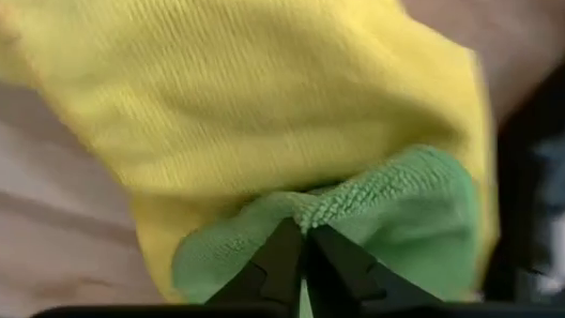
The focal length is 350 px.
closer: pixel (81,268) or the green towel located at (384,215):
the green towel located at (384,215)
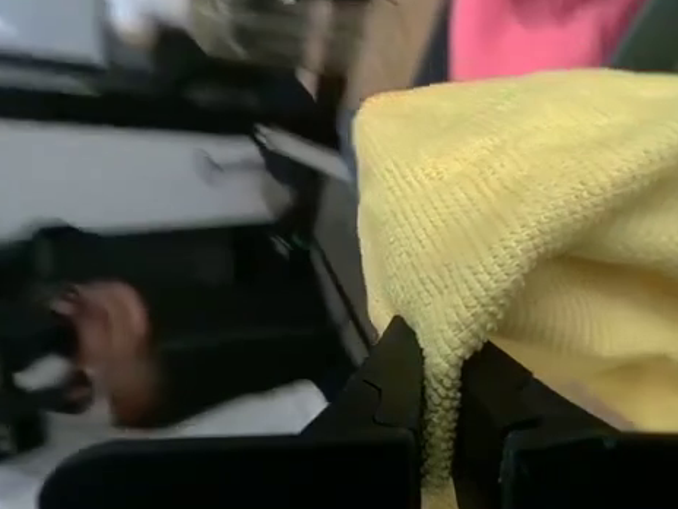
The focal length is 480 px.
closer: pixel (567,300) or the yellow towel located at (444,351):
the yellow towel located at (444,351)
